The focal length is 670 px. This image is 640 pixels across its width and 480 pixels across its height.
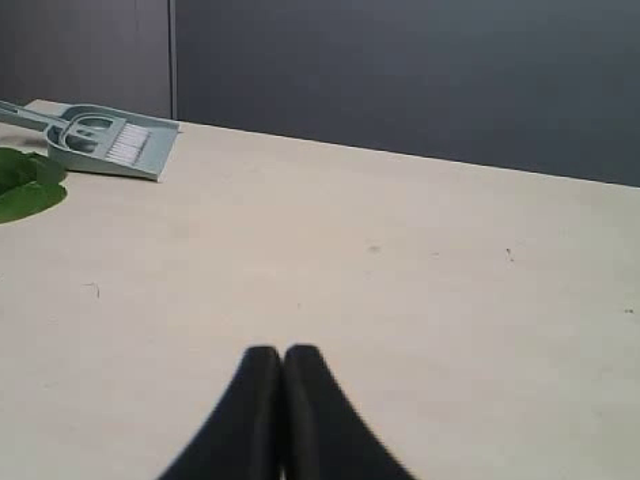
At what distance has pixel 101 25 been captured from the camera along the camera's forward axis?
3.251ft

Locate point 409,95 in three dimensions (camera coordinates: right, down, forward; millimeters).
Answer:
(127, -205, 959)

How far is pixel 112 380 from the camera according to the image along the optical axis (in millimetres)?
377

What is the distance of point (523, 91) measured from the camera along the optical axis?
0.93 m

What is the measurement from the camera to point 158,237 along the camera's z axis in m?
0.51

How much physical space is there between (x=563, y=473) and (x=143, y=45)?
2.798 ft

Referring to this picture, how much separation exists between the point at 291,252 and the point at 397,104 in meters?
0.52

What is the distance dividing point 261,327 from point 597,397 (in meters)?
0.20

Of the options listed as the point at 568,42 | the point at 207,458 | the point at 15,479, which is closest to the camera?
the point at 207,458

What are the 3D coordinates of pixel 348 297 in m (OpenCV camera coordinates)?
(0.020, 0.040, 0.469)

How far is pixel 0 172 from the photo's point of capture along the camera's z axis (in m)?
0.53

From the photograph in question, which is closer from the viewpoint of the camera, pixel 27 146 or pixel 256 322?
pixel 256 322

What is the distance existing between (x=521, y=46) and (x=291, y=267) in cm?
56.4

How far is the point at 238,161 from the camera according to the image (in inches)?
25.05

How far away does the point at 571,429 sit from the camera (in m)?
0.39

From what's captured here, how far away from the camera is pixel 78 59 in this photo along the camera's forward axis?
3.375 ft

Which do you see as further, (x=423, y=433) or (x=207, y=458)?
(x=423, y=433)

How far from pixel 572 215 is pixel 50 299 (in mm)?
438

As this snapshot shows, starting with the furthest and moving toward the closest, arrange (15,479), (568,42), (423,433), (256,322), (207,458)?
(568,42)
(256,322)
(423,433)
(15,479)
(207,458)

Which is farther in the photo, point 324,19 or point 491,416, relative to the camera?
point 324,19

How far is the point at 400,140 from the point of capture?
99.9 centimetres

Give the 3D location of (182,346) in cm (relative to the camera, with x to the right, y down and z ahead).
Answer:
(-8.4, 6.5, 40.7)

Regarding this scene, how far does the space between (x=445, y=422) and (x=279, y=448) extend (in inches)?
11.86
